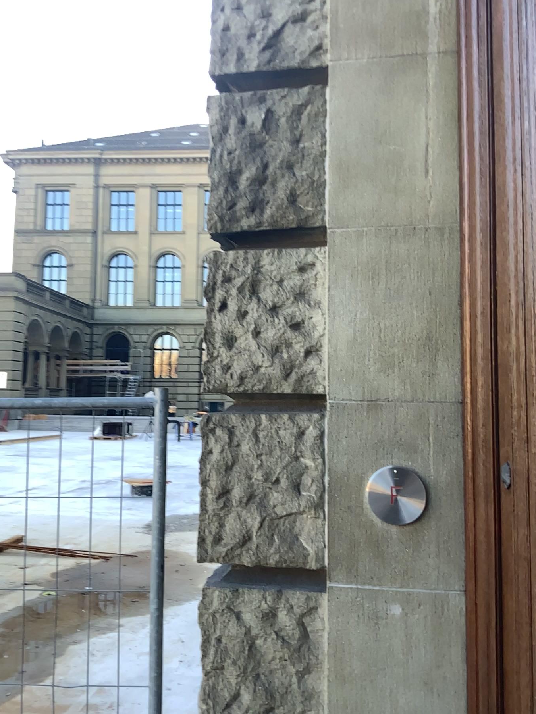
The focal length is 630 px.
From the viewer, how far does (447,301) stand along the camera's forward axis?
1788mm

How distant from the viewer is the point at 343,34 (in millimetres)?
1896

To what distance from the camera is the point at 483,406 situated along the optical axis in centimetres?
159

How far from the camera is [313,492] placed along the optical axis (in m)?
1.86

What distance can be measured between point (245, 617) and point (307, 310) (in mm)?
922

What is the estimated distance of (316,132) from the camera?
6.42ft

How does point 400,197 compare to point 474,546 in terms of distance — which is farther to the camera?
point 400,197

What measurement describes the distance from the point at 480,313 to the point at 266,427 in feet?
2.28

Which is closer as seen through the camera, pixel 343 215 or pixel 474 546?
pixel 474 546

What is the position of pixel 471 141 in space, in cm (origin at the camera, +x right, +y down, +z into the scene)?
(54, -57, 166)

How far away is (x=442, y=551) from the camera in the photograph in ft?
5.70

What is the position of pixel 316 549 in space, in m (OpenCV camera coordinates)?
(0.14, 0.56, 1.86)

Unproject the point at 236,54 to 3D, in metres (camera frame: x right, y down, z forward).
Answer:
(-0.10, -0.98, 2.04)

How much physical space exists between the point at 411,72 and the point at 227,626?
1714mm

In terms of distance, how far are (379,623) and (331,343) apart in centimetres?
78

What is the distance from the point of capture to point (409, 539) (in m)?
1.75

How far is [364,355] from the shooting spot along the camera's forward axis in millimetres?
1810

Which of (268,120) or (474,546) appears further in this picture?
(268,120)

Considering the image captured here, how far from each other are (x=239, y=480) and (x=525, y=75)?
1.28 m

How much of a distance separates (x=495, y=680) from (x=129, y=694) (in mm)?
3299

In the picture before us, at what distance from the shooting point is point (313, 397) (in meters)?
1.89

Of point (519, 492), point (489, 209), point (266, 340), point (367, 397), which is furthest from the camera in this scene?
point (266, 340)

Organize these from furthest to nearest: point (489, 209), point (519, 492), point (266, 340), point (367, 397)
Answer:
1. point (266, 340)
2. point (367, 397)
3. point (489, 209)
4. point (519, 492)
